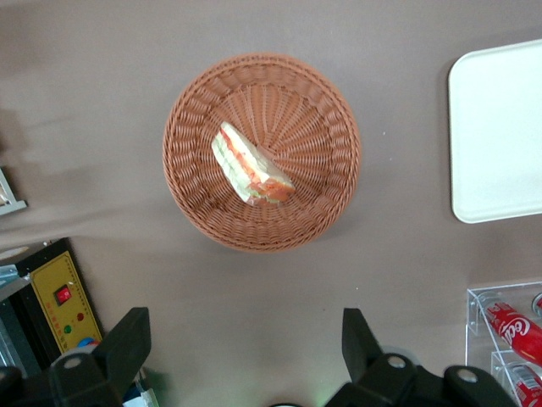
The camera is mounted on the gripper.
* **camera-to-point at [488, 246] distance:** 56.3 cm
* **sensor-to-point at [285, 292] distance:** 60.1 cm
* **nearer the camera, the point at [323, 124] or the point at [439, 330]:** the point at [323, 124]
